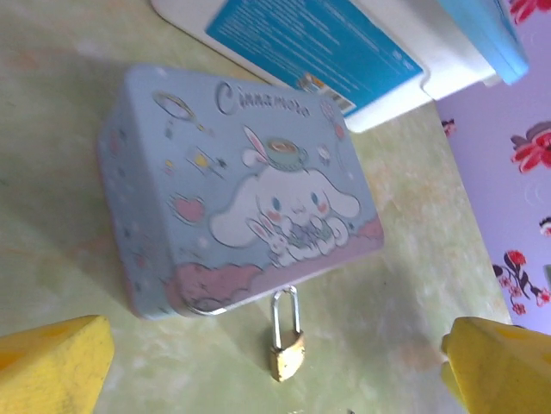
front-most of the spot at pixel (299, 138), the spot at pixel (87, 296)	the spot at pixel (87, 296)
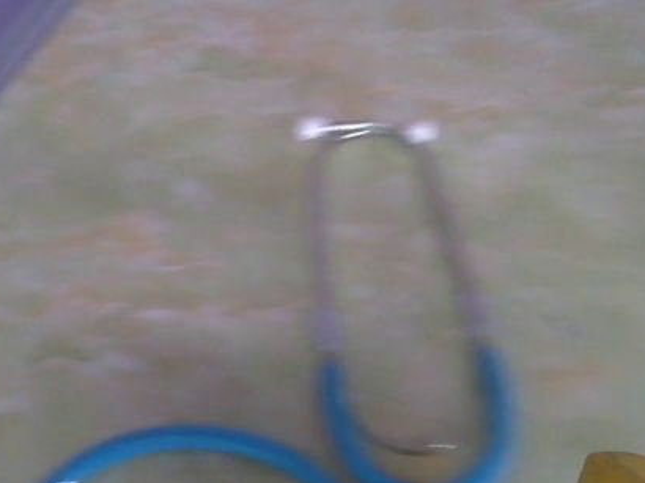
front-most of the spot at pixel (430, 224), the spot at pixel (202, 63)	the spot at pixel (430, 224)
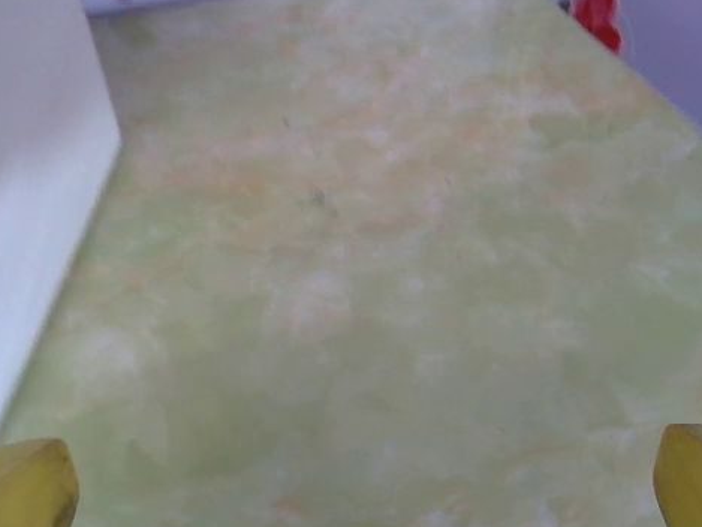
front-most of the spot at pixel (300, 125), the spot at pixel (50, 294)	the spot at pixel (50, 294)
